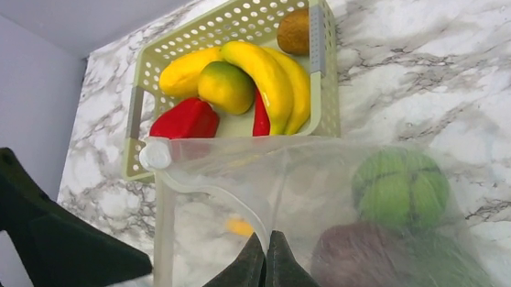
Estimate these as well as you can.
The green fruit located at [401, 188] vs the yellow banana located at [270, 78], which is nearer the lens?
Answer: green fruit
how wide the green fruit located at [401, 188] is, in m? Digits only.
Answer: 0.09
